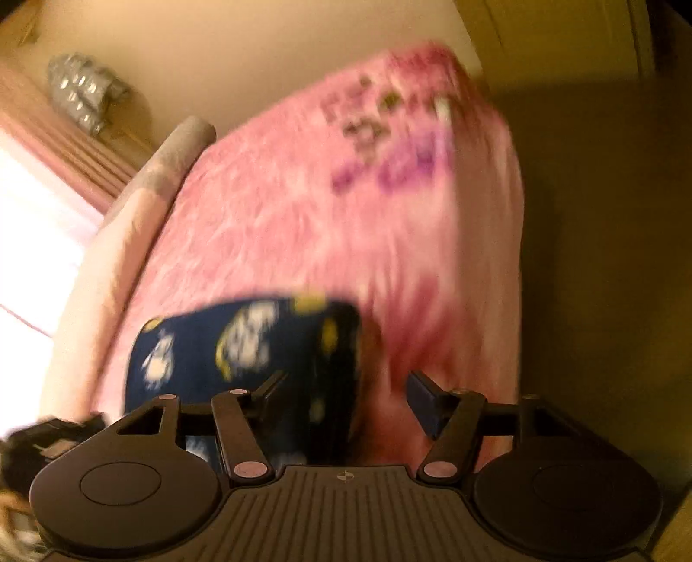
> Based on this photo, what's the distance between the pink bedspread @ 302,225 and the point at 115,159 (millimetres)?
1778
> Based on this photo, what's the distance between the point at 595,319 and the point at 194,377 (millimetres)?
789
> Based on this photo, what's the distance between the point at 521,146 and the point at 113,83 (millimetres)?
2288
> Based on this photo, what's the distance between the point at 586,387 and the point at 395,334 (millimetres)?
594
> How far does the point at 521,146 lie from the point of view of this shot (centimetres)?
90.6
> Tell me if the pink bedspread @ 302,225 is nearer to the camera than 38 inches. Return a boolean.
true
